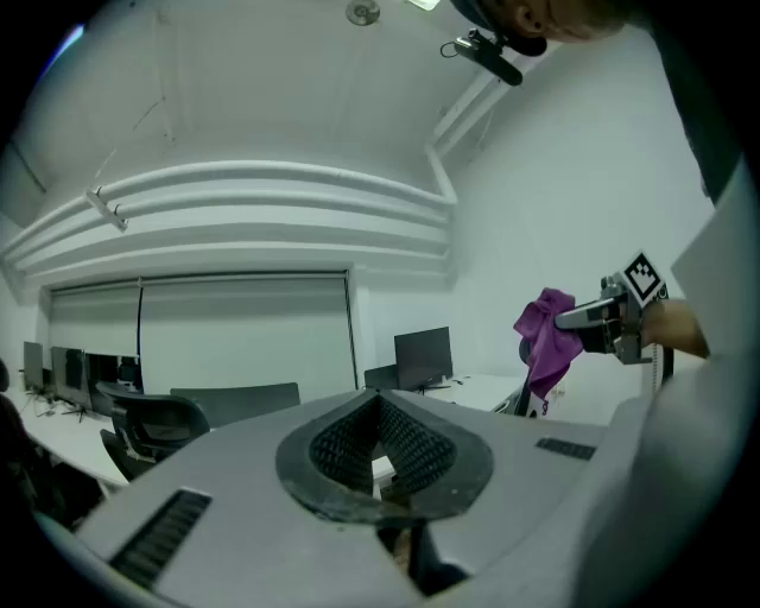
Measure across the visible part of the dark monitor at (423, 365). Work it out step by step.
Physical size ≈ 37.8 cm
Opposite edges: (420, 331), (426, 385)
Size in pixels = √((426 - 420)² + (385 - 331)²) = 54 px
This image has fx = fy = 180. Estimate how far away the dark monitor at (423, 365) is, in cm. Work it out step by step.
Depth = focal length · physical size / size in pixels = 180 · 37.8 / 54 = 126.0 cm
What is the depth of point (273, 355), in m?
1.13
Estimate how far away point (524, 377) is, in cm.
109.3
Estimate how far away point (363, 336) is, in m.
1.23
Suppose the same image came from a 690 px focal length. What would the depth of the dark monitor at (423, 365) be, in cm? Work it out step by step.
Depth = focal length · physical size / size in pixels = 690 · 37.8 / 54 = 483.0 cm
